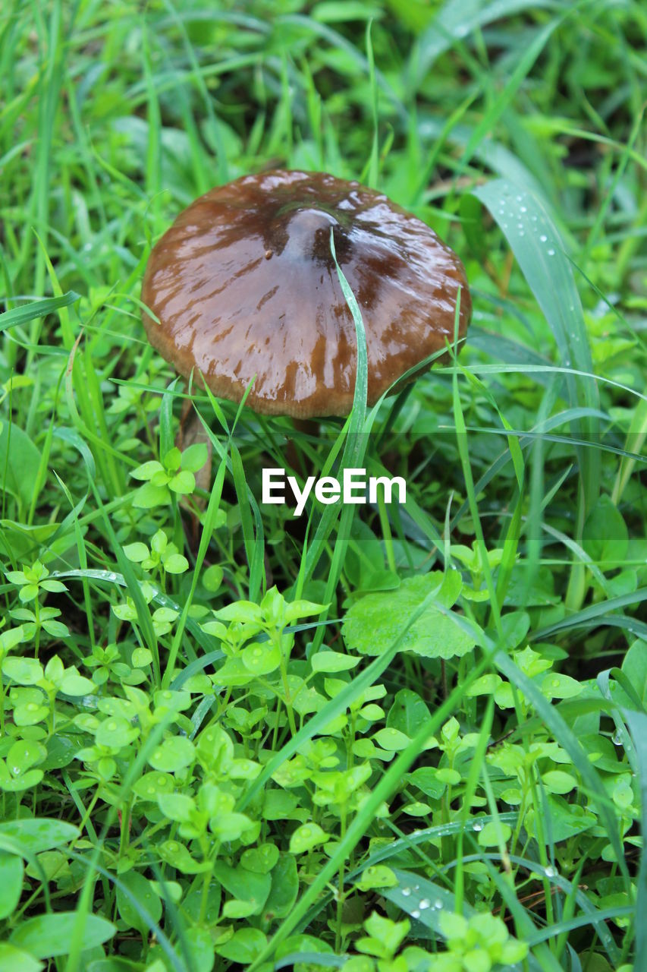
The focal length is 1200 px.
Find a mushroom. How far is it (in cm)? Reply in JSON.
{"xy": [293, 292], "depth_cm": 26.7}
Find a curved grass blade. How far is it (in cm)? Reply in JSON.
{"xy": [552, 301], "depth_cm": 30.4}
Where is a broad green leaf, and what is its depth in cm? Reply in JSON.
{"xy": [397, 613], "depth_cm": 25.9}
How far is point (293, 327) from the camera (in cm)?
26.2
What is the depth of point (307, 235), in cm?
27.6
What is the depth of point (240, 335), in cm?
26.2
